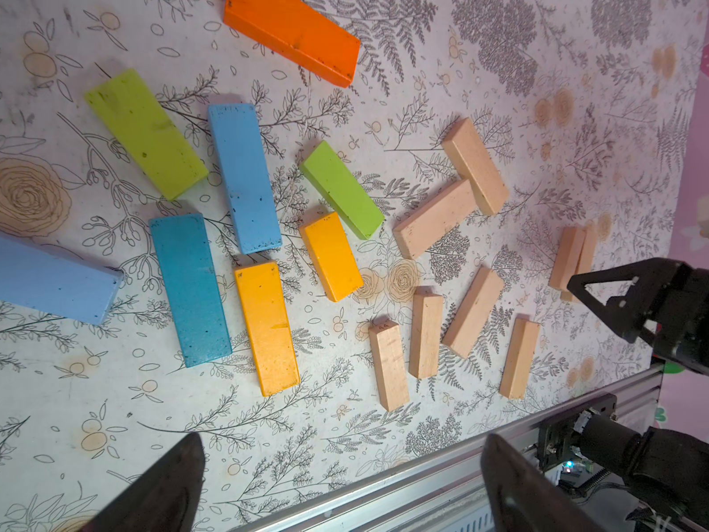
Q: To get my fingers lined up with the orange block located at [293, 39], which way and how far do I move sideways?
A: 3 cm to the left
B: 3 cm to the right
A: A
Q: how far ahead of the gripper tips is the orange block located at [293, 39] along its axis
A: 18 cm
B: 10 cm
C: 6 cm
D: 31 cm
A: A
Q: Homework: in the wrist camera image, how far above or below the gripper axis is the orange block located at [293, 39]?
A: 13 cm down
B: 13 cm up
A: B
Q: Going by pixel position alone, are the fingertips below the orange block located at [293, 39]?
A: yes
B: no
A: A
